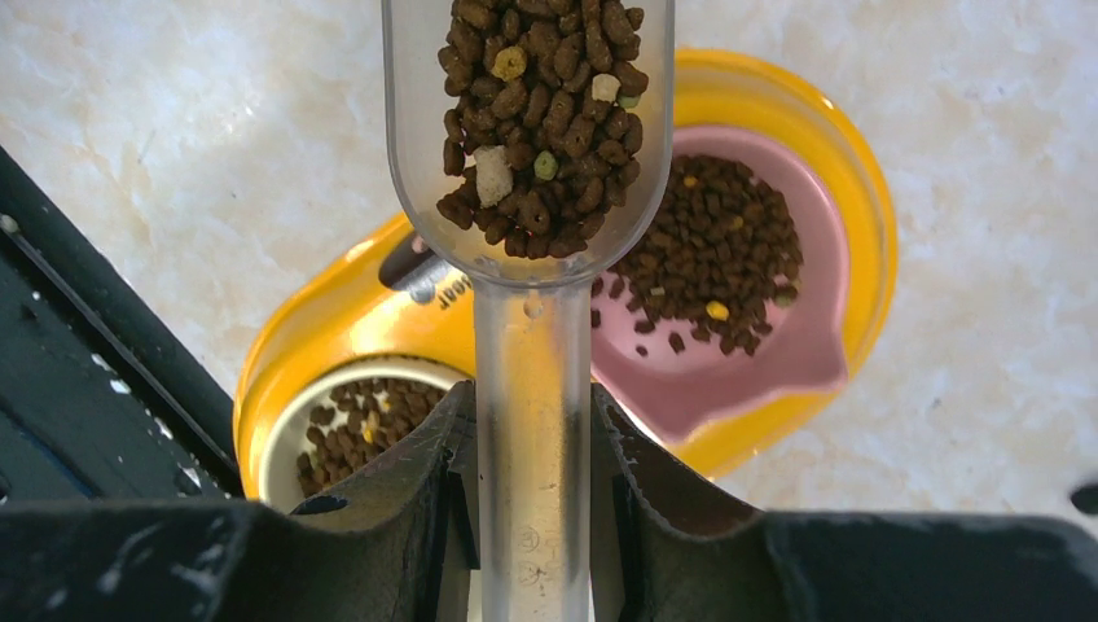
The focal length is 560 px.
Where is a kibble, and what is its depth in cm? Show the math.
Location: (547, 80)
Endpoints: (445, 129), (642, 130)
Size in pixels = √((642 - 445)² + (130 - 129)²) = 197 px
Actual size ≈ 4.0 cm
Depth = focal length × actual size / size in pixels = 560 × 4.0 / 197 = 11.4 cm
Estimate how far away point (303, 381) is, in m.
0.260
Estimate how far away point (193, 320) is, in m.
0.301
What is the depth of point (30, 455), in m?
0.308
